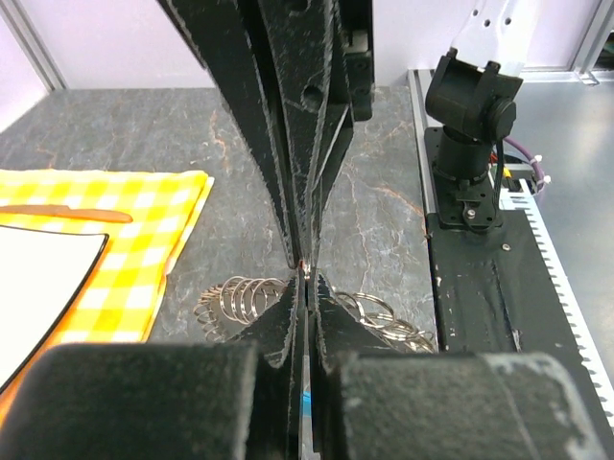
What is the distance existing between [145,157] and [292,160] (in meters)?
0.491

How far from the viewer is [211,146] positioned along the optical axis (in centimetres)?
57.3

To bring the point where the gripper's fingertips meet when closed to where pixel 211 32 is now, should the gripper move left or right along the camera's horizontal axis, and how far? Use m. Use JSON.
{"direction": "left", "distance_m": 0.030}

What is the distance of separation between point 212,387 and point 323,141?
0.143 metres

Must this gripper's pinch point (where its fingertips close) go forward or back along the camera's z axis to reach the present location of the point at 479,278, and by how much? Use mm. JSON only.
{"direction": "forward", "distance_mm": 229}

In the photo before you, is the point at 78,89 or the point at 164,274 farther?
the point at 78,89

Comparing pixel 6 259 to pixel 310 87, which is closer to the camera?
pixel 310 87

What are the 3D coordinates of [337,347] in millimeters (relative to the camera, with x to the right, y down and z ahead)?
(5, 24, 78)

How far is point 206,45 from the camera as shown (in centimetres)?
12.1

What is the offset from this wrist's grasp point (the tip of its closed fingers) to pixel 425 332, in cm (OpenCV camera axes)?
(10.4, 7.3, 19.2)

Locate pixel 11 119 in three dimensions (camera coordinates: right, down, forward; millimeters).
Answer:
(-552, -205, 683)

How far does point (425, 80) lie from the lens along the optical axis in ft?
2.207

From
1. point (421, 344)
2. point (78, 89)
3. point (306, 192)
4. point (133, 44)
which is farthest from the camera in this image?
point (78, 89)

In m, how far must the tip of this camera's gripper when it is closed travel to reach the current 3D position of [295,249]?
0.022

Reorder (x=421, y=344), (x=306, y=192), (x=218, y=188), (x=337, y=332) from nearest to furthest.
(x=337, y=332)
(x=306, y=192)
(x=421, y=344)
(x=218, y=188)

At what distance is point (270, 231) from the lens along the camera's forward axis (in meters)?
0.444

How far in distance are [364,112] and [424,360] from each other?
172 millimetres

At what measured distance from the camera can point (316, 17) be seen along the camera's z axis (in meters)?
0.109

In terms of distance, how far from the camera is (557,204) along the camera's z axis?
44.2 centimetres

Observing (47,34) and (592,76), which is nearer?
(592,76)

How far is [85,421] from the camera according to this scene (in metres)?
0.030

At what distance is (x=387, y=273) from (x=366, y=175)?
0.526ft

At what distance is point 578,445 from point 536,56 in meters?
0.797

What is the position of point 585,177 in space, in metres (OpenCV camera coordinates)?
(0.344, -0.067, 0.469)

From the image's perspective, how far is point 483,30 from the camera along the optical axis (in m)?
0.352

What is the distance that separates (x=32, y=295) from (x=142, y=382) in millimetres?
446

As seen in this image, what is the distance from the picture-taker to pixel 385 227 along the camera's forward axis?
1.435ft
